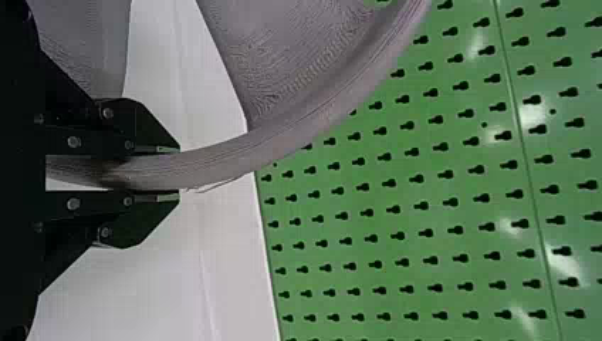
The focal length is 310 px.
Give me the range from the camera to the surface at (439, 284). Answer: 54.4 cm
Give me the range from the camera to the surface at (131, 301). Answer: 34.5 cm
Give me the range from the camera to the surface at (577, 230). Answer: 46.0 cm
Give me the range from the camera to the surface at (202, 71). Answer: 53.2 cm
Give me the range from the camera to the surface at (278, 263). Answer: 64.4 cm
